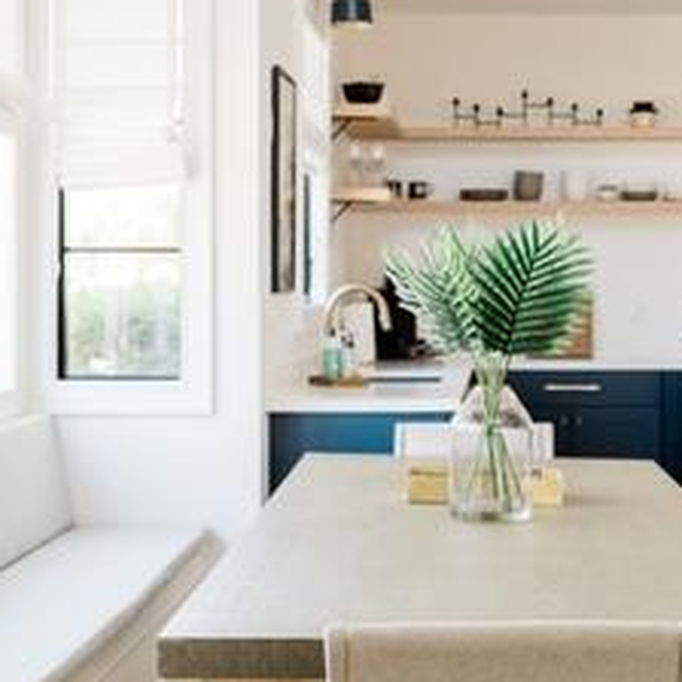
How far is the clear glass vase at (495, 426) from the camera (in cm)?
277.9
